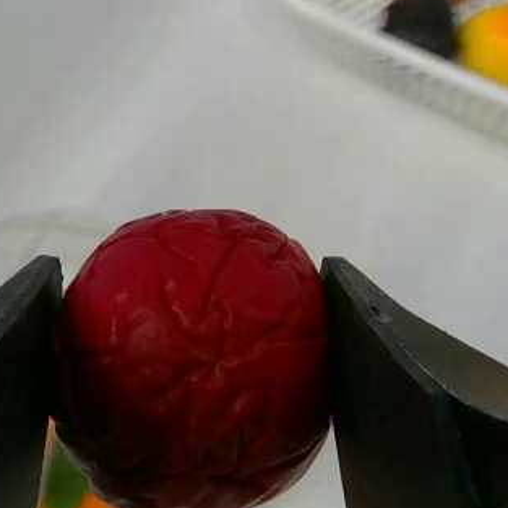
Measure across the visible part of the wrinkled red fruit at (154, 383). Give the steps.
Actual span ~ 5.1 cm
Opposite edges: (55, 383), (327, 383)
Span in pixels = 327 - 55 = 272 px
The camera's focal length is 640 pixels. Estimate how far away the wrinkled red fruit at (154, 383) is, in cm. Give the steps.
Distance = focal length * actual span / span in pixels = 640 * 5.1 / 272 = 12.0 cm
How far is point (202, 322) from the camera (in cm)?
11.2
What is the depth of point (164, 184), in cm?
47.2
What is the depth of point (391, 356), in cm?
9.3
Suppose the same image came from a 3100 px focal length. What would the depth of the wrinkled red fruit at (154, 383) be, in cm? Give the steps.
Distance = focal length * actual span / span in pixels = 3100 * 5.1 / 272 = 58.1 cm
